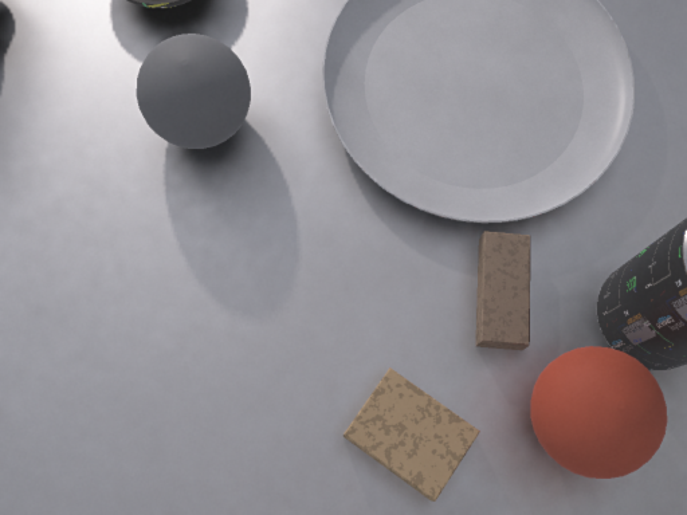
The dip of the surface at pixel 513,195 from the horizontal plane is 16 degrees.
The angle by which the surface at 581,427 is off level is 37 degrees.
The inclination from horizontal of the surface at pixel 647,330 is 90 degrees.
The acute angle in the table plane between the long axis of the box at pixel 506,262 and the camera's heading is 0 degrees.
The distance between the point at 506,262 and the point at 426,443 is 11.4 cm.
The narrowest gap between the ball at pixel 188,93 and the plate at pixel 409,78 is 4.5 cm.
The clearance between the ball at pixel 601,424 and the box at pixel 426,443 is 2.8 cm.
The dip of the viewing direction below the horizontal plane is 73 degrees.
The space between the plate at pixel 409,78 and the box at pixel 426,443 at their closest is 9.5 cm.
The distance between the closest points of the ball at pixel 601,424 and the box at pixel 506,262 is 1.7 cm.
